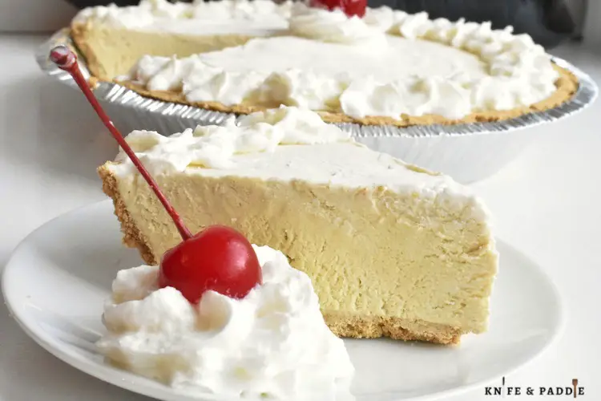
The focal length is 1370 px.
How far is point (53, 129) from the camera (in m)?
0.488
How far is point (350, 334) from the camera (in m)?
0.333
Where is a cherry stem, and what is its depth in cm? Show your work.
Location: (74, 70)
Edge pixels: (56, 46), (189, 237)
Span in pixels = √((189 - 56)² + (237 - 46)²) = 233 px
True span ≈ 5.1 cm
Depth = focal length × true span / span in pixels = 1370 × 5.1 / 233 = 30.0 cm
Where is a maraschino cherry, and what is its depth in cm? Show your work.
Location: (194, 253)
Edge pixels: (52, 50), (235, 296)
Span in pixels = √((235 - 52)² + (296 - 50)²) = 307 px
True span ≈ 6.5 cm
Depth = focal length × true span / span in pixels = 1370 × 6.5 / 307 = 29.0 cm
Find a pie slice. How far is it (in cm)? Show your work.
Location: (323, 219)
Edge pixels: (121, 155), (493, 280)
Span in pixels = √((493 - 121)² + (280 - 155)²) = 392 px
True span ≈ 9.7 cm
Depth = focal length × true span / span in pixels = 1370 × 9.7 / 392 = 33.9 cm
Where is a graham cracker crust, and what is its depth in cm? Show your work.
Location: (332, 319)
Edge pixels: (104, 191), (457, 342)
Span in pixels = √((457 - 104)² + (342 - 191)²) = 384 px
True span ≈ 9.4 cm
Depth = focal length × true span / span in pixels = 1370 × 9.4 / 384 = 33.5 cm
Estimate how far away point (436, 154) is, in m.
0.419
